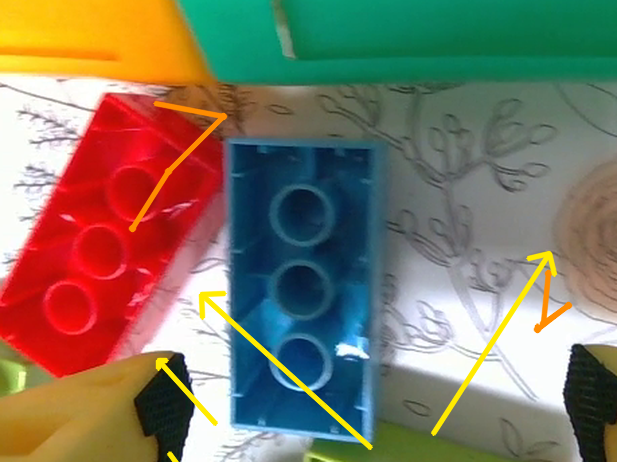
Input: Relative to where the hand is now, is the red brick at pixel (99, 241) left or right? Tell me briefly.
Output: Hmm, left.
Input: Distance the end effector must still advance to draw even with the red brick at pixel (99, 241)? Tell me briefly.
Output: Approximately 1.3 inches.
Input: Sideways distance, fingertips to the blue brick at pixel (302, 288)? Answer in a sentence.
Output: It comes to 0.7 inches left.
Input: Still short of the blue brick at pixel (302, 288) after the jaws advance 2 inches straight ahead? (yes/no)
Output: No.
